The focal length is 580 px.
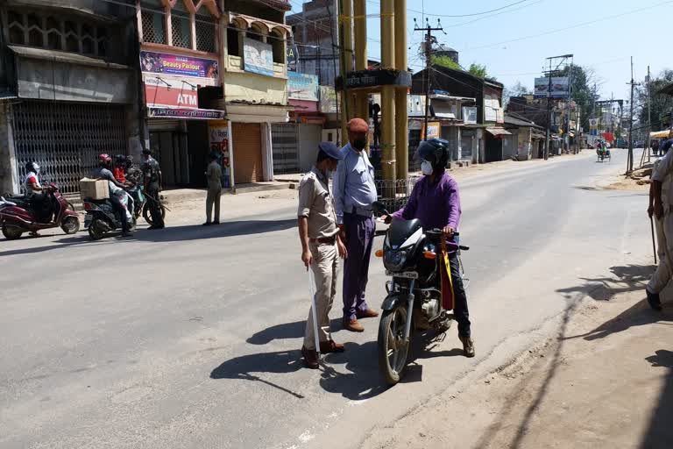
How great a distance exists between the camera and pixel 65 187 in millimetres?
17062

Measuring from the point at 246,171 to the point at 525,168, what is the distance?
22004mm

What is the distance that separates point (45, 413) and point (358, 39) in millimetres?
11857

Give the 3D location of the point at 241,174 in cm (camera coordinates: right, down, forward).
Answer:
(-404, -214, 2483)

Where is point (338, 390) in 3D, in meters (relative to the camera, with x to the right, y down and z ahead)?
(0.02, 1.19, 4.18)

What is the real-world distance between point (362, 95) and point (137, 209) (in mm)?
5854

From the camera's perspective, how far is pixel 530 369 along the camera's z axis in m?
4.61

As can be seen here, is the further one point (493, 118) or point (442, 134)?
point (493, 118)

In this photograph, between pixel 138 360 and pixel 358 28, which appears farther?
pixel 358 28

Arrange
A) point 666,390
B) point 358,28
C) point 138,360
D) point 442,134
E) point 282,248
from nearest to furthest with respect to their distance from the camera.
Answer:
point 666,390 → point 138,360 → point 282,248 → point 358,28 → point 442,134

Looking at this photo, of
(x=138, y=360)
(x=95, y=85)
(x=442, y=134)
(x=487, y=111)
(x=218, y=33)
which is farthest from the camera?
(x=487, y=111)

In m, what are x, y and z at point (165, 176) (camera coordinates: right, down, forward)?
(-6.64, -1.85, 22.64)

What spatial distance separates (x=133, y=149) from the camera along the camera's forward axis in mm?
18750

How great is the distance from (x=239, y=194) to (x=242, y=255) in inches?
523

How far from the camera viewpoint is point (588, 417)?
362 centimetres

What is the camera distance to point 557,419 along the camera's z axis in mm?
3643

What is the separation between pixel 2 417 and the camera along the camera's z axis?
3.71m

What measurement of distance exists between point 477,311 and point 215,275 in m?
3.48

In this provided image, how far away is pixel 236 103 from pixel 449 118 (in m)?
27.0

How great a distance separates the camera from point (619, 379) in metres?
4.16

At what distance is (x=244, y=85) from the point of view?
2266 centimetres

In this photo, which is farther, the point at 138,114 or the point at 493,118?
the point at 493,118

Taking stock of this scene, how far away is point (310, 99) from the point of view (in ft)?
101
